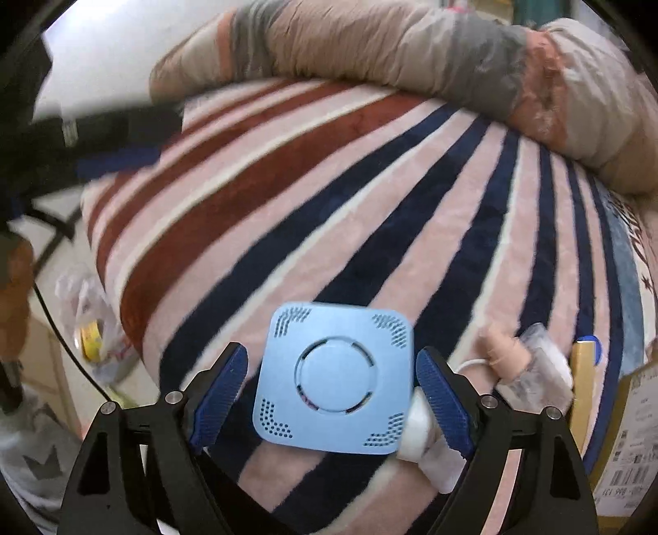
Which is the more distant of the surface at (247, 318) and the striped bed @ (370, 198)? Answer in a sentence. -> As for the surface at (247, 318) and the striped bed @ (370, 198), the farther away is the striped bed @ (370, 198).
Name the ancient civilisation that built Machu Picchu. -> The Inca
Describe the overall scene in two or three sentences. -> A gripper with two blue-padded jaws is poised over a soft striped surface that has a raised, padded rim. A flat, square device with rounded corners and a circular centre lies between the jaws, with a few small items beside it. Part of a labelled box is visible at the right, and a plastic bag sits on the floor at the left.
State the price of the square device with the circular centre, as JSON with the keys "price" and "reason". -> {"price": null, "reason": "The photo doesn't show what the device cost."}
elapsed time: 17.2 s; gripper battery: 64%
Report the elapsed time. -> 17.2 s
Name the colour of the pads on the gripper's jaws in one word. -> Blue
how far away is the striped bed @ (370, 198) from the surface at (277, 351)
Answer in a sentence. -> The distance of the surface at (277, 351) from the striped bed @ (370, 198) is about 16.4 cm.
